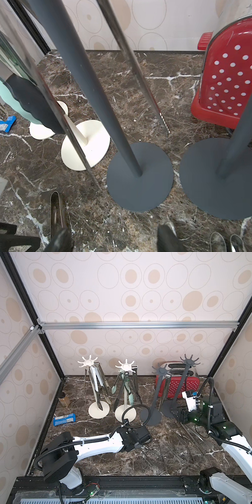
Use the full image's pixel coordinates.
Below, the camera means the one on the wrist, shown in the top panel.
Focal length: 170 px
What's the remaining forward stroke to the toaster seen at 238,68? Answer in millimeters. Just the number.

193

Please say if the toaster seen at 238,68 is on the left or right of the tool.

right

